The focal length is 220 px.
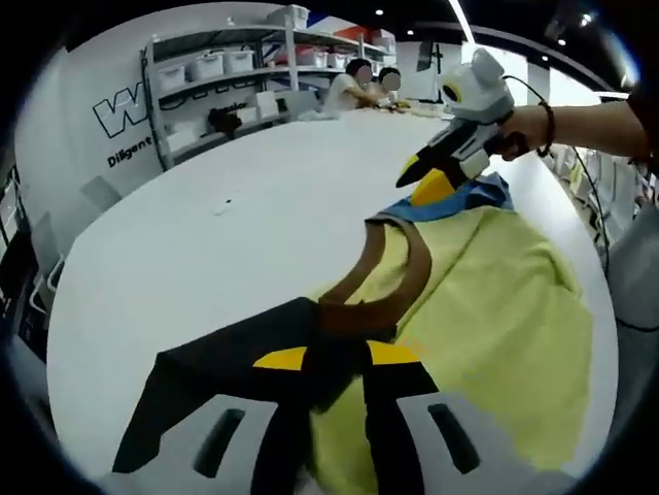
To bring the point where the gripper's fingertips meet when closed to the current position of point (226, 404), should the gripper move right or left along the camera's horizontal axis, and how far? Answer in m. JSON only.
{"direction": "left", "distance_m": 0.033}

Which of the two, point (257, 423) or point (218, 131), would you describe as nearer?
point (257, 423)

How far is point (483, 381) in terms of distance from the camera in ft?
0.319

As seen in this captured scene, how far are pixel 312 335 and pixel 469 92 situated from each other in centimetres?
25.5

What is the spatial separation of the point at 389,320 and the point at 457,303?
0.061 metres

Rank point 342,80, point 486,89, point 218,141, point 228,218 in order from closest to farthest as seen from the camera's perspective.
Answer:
1. point 486,89
2. point 228,218
3. point 342,80
4. point 218,141

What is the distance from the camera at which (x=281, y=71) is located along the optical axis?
1770 mm

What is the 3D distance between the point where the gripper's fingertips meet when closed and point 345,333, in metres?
0.010

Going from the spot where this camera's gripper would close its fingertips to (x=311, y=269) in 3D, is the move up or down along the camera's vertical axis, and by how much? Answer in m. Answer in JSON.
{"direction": "up", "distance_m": 0.031}

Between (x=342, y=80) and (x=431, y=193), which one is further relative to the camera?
(x=342, y=80)

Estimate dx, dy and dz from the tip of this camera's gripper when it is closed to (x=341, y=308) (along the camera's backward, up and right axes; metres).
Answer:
(-0.014, 0.010, 0.007)

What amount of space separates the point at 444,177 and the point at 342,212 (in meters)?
0.122

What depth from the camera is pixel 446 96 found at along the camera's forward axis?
0.178 metres

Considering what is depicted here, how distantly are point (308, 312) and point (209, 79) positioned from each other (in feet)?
6.924

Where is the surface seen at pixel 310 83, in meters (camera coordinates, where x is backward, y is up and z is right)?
(-2.733, 2.587, -0.380)

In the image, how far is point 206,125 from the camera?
1715mm

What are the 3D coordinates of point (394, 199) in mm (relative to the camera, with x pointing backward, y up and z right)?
(-275, 62, 79)

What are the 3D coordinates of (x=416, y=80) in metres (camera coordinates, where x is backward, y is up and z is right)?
(-1.728, 1.785, 0.883)

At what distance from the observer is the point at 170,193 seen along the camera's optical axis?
1.306ft

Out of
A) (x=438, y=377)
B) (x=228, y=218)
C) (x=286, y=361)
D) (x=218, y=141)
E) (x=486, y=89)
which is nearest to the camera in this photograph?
(x=286, y=361)

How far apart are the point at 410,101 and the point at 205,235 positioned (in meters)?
2.087

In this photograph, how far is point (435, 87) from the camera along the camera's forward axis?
1.494 m

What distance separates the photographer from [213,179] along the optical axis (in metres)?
0.406

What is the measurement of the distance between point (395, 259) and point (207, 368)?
6.40 inches

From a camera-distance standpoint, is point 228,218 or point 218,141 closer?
point 228,218

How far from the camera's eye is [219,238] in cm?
23.5

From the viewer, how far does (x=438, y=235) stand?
20.7 centimetres
